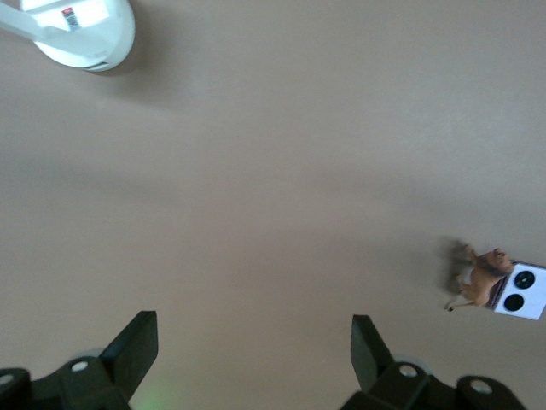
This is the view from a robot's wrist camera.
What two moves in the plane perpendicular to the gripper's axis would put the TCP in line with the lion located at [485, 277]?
Right 30.0 centimetres, then down 5.7 centimetres.
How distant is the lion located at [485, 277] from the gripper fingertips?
41.8 centimetres.
